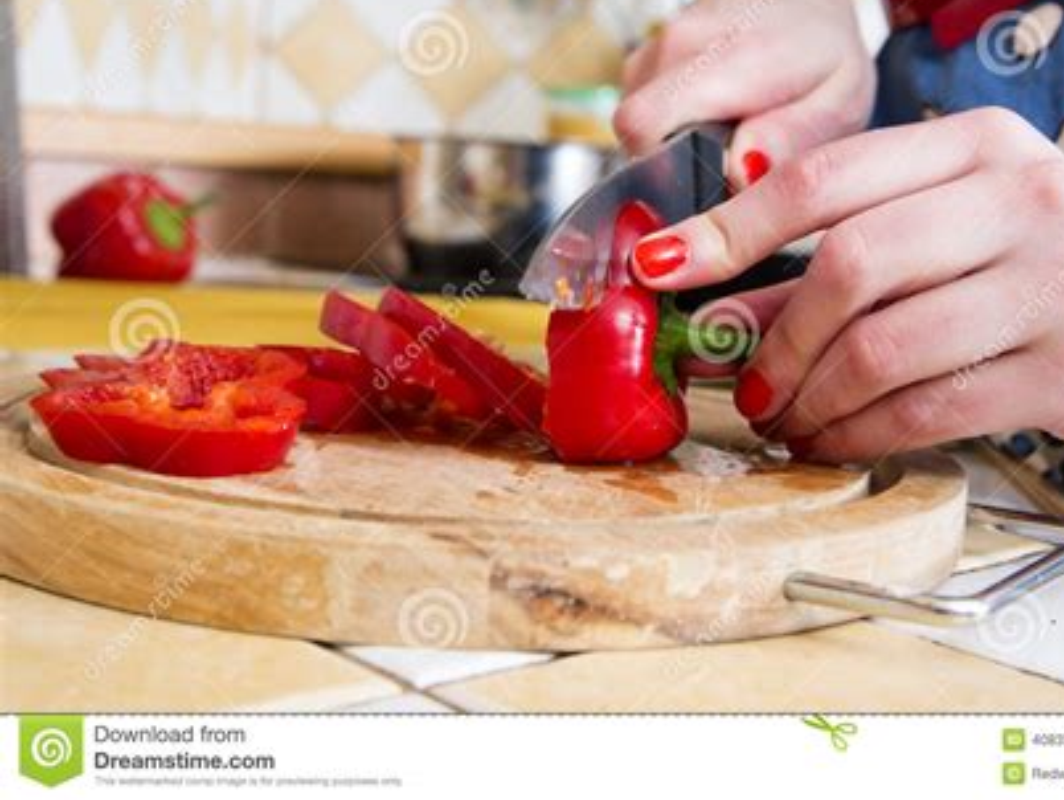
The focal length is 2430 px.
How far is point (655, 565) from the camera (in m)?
0.592
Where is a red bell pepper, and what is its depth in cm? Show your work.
Position in the image: (178, 411)
Endpoints: (38, 414), (303, 406)
Apparent span = √((303 - 38)² + (414 - 406)²) = 265 px
Actual span ≈ 7.1 cm
Distance from the camera = focal length × actual span / apparent span = 2430 × 7.1 / 265 = 65.1 cm
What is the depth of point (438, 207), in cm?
148.2
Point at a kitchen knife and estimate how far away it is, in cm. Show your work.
Position in the image: (599, 207)
Endpoints: (525, 295), (731, 128)
Apparent span = √((731 - 525)² + (295 - 128)²) = 265 px
Actual span ≈ 7.7 cm
Distance from the camera = focal length × actual span / apparent span = 2430 × 7.7 / 265 = 70.6 cm
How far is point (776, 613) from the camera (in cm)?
60.5
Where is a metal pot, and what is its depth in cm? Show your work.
Position in the image: (485, 205)
Endpoints: (403, 239), (612, 152)
Apparent span = √((612 - 403)² + (239 - 152)²) = 226 px
Actual span ≈ 14.2 cm
Distance from the camera = focal length × actual span / apparent span = 2430 × 14.2 / 226 = 152.7 cm
